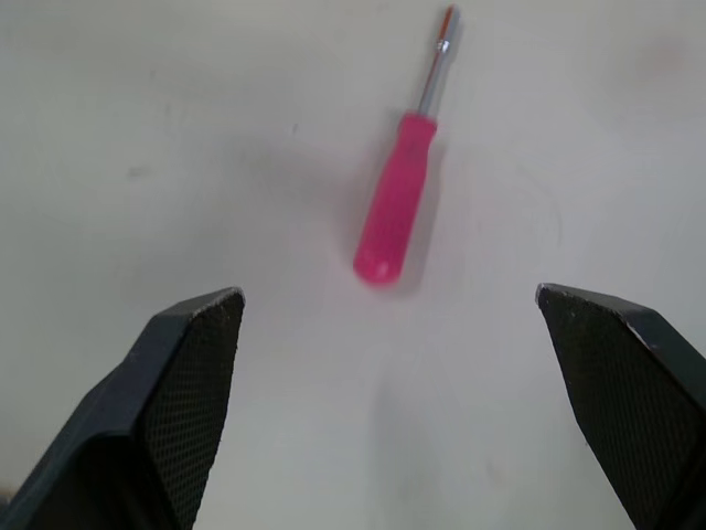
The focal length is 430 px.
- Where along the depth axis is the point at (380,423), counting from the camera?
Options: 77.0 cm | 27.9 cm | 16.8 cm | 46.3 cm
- 16.8 cm
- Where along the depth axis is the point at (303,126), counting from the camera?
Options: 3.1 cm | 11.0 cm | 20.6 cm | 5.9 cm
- 20.6 cm
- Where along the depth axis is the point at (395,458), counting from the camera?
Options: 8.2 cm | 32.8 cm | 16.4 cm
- 16.4 cm
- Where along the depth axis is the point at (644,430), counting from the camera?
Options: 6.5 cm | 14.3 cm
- 6.5 cm
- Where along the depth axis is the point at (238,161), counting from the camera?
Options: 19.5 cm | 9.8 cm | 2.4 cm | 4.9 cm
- 19.5 cm
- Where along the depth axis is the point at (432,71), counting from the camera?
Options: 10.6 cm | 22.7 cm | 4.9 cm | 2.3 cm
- 22.7 cm
